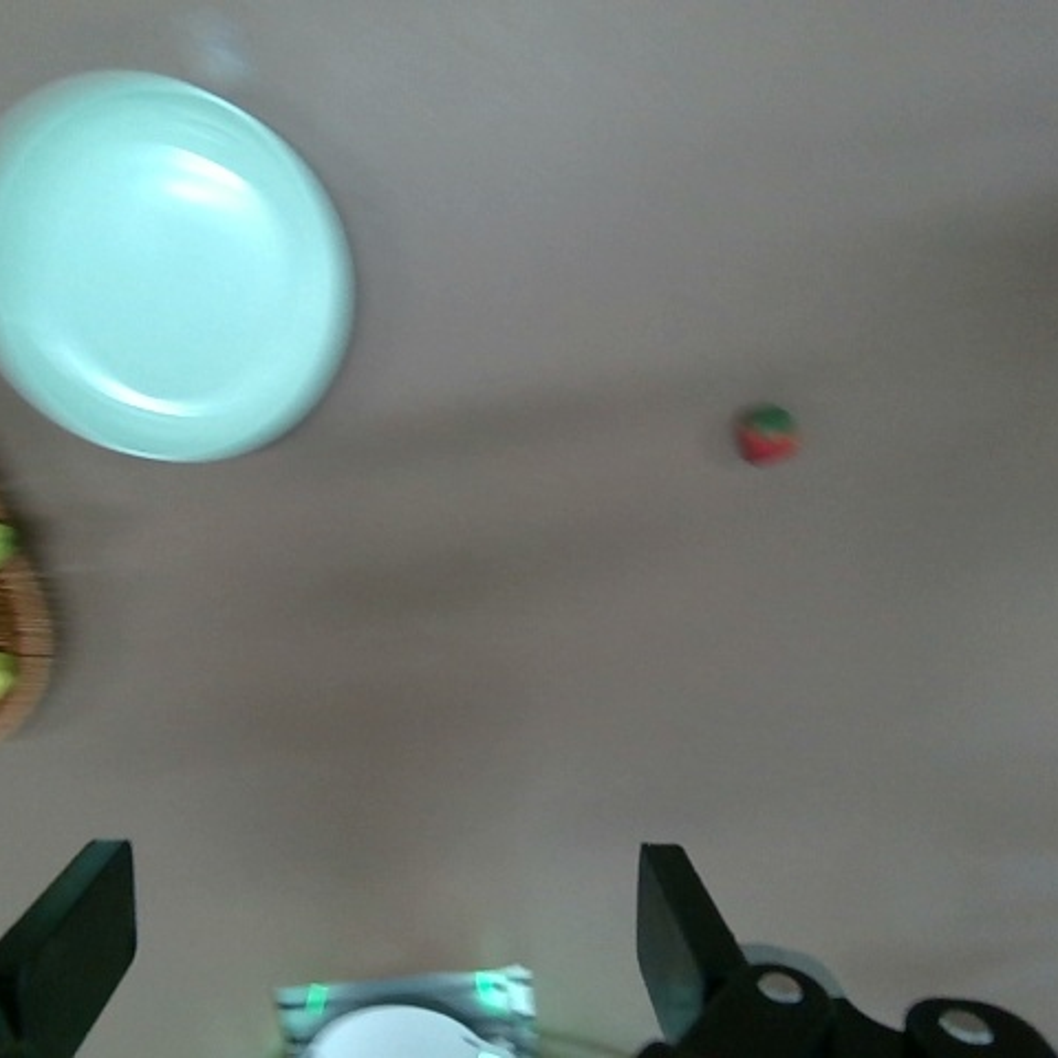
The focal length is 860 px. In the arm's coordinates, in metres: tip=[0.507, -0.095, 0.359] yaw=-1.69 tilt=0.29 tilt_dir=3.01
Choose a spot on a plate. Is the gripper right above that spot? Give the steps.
Plate: pixel (153, 265)
Where the gripper would land: (425, 411)
Error right in the picture ≈ -0.148 m
Error up in the picture ≈ 0.087 m
Picture right, in the arm's axes = (cos(yaw), sin(yaw)) = (cos(-1.69), sin(-1.69)) = (-0.119, -0.993)
Picture up, in the arm's axes = (-sin(yaw), cos(yaw)) = (0.993, -0.119)
Move = error right × picture right + error up × picture up = -0.148 × (-0.119, -0.993) + 0.087 × (0.993, -0.119) = (0.104, 0.137) m
Goal = tip + move = (0.507, -0.095) + (0.104, 0.137) = (0.611, 0.042) m
Length of the move = √(0.104² + 0.137²) = 0.172 m
Lined up (within 0.02 m)? 0.172 ≥ 0.02, so no
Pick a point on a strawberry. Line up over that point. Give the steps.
Strawberry: pixel (765, 433)
Where the gripper would land: (425, 411)
Error right in the picture ≈ 0.201 m
Error up in the picture ≈ -0.015 m
Picture right, in the arm's axes = (cos(yaw), sin(yaw)) = (cos(-1.69), sin(-1.69)) = (-0.119, -0.993)
Picture up, in the arm's axes = (-sin(yaw), cos(yaw)) = (0.993, -0.119)
Move = error right × picture right + error up × picture up = 0.201 × (-0.119, -0.993) + (-0.015) × (0.993, -0.119) = (-0.039, -0.198) m
Goal = tip + move = (0.507, -0.095) + (-0.039, -0.198) = (0.468, -0.293) m
Length of the move = √((-0.039)² + (-0.198)²) = 0.202 m
Lined up before the move (within 0.02 m)? 0.202 ≥ 0.02, so no
